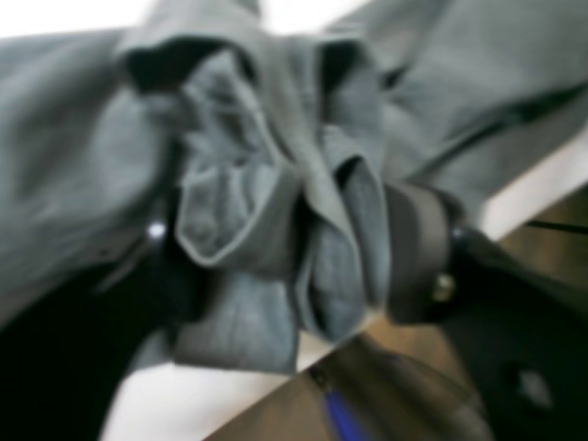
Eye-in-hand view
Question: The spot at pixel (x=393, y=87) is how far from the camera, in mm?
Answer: 130 mm.

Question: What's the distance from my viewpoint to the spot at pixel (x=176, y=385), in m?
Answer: 0.163 m.

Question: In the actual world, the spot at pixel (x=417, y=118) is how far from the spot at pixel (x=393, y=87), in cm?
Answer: 1.6 cm.

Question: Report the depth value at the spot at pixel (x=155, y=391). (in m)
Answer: 0.161 m.

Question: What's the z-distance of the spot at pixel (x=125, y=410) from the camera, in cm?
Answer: 15.9 cm.

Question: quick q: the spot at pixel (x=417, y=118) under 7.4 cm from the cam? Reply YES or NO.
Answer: NO.

